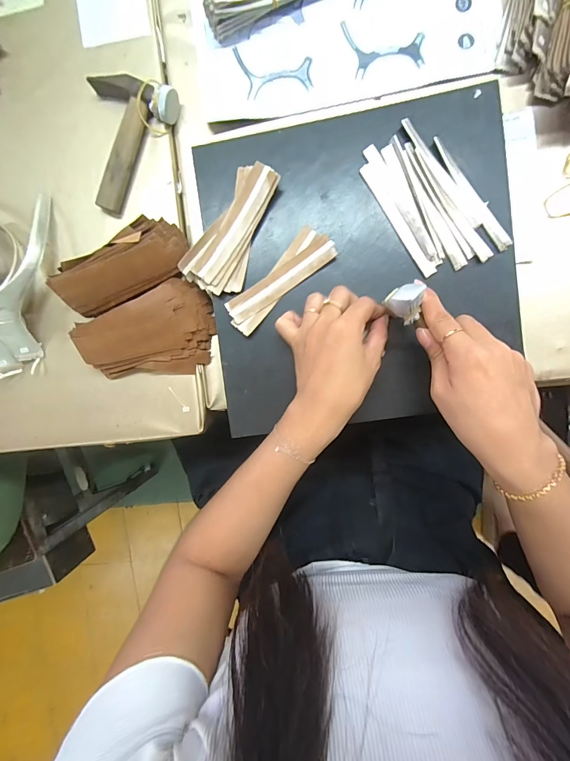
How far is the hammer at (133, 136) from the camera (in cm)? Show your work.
Opposite edges: (109, 75), (118, 217)
True size across the view: about 15.0 cm
Size in the image = sqrt((118 - 109)^2 + (217 - 75)^2) = 142 px
Focal length: about 340 px
Distance = focal length * true size / size in the image = 340 * 15.0 / 142 = 35.9 cm
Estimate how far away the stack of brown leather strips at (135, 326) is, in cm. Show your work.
Opposite edges: (69, 333), (215, 333)
True size across the view: about 15.3 cm
Size in the image = 215 - 69 = 146 px
Distance = focal length * true size / size in the image = 340 * 15.3 / 146 = 35.6 cm
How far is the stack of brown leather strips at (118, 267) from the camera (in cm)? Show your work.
Opposite edges: (64, 302), (181, 232)
True size across the view: about 14.1 cm
Size in the image = sqrt((181 - 64)^2 + (302 - 232)^2) = 136 px
Distance = focal length * true size / size in the image = 340 * 14.1 / 136 = 35.2 cm
